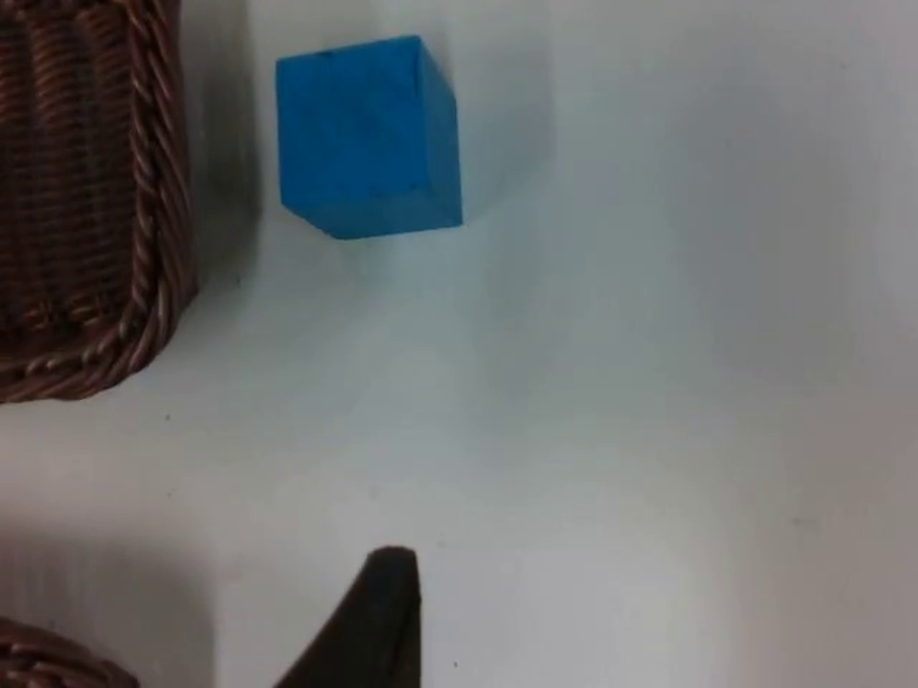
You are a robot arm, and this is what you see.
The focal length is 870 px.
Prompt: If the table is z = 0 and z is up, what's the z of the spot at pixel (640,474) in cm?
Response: about 0.0 centimetres

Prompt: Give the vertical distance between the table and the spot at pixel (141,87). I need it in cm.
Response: about 6.7 centimetres

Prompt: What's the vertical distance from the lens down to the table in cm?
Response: about 29.9 centimetres

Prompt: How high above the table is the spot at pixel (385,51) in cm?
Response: about 4.9 centimetres

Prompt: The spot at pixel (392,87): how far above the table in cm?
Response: about 5.0 centimetres

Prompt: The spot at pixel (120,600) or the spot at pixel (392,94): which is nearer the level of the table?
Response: the spot at pixel (120,600)

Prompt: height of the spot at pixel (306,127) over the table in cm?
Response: about 5.0 centimetres

